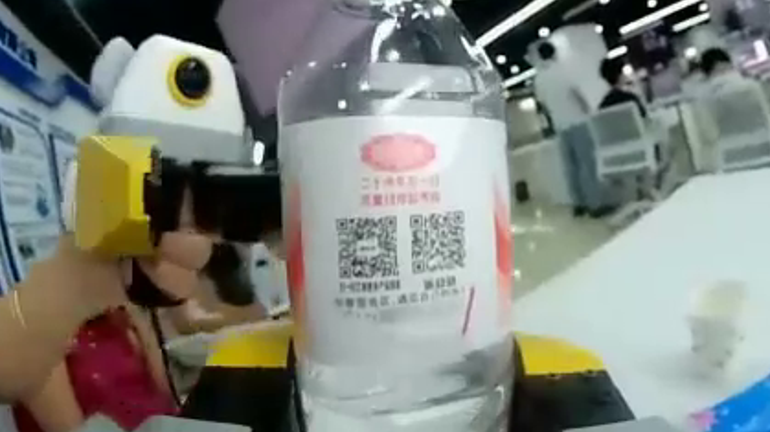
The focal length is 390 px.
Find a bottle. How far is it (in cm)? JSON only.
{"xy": [390, 100], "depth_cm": 7.8}
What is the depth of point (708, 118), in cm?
186.3
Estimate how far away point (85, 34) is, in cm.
223.8
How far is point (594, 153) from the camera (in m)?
2.894
